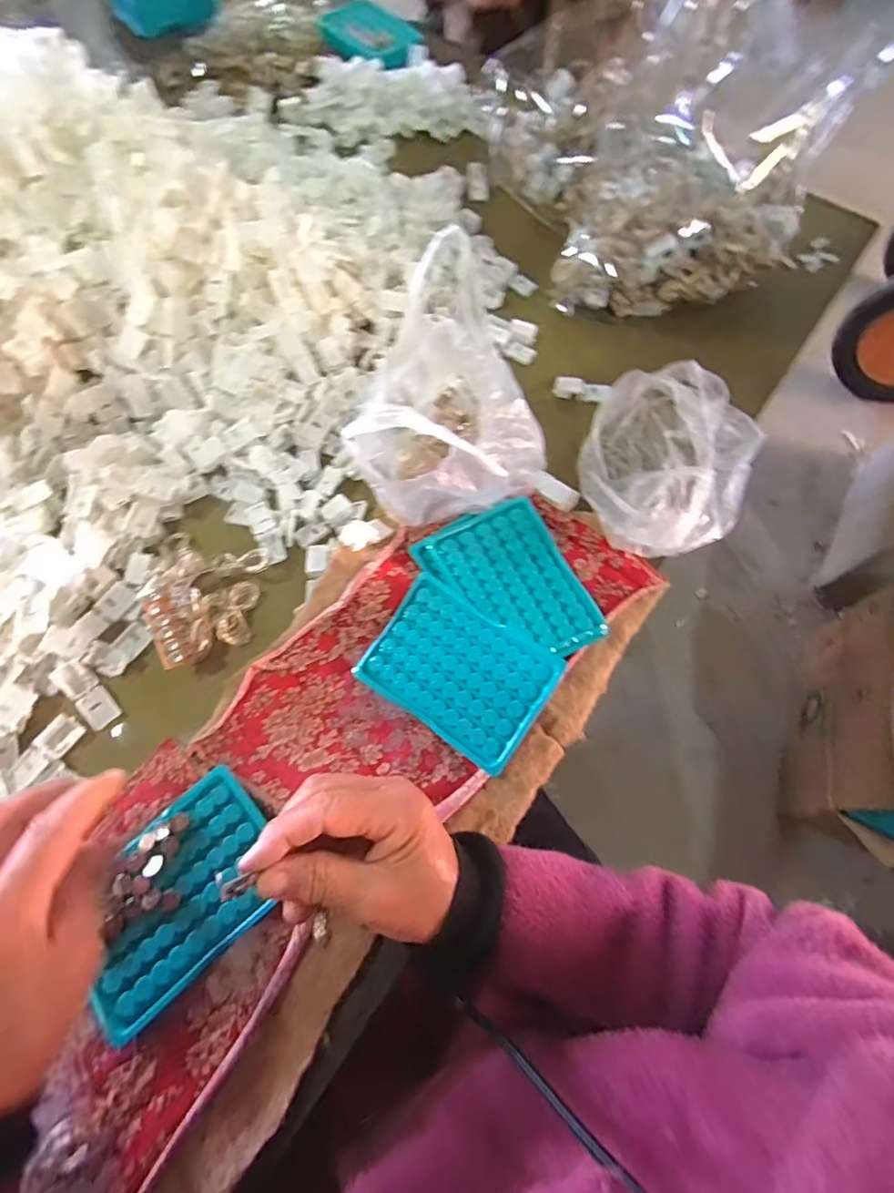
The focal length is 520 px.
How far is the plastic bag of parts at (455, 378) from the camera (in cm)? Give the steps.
Edges: (435, 236), (532, 491)
Real size ≈ 20.8 cm
Size in the image = √((532 − 435)² + (491 − 236)²) = 273 px
Depth = focal length × real size / size in the image = 520 × 20.8 / 273 = 39.6 cm
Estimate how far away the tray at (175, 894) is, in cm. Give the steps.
Edges: (225, 767), (114, 1047)
Real size ≈ 19.1 cm
Size in the image = √((225 − 114)² + (1047 − 767)²) = 301 px
Depth = focal length × real size / size in the image = 520 × 19.1 / 301 = 33.0 cm
